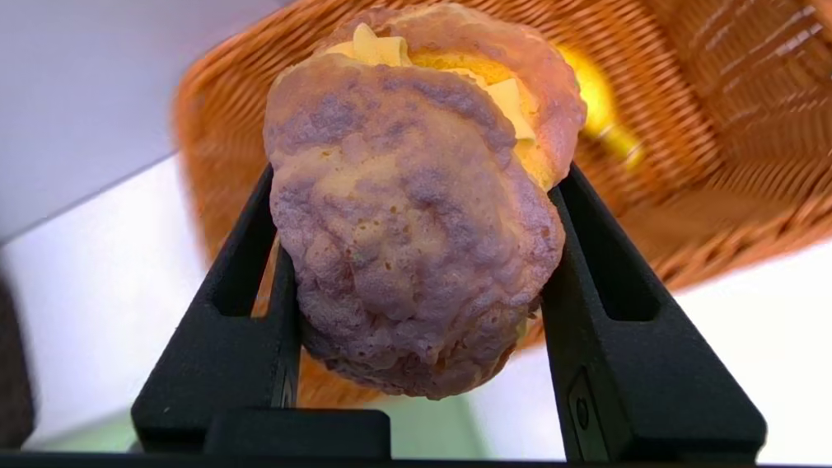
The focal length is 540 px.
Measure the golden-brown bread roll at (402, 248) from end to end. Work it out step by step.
True size ≈ 7.7 cm
Edges: (379, 388), (443, 4)
Size in the image = √((443 - 379)² + (388 - 4)²) = 389 px
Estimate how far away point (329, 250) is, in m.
0.091
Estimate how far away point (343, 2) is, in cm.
28.0
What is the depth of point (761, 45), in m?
0.238
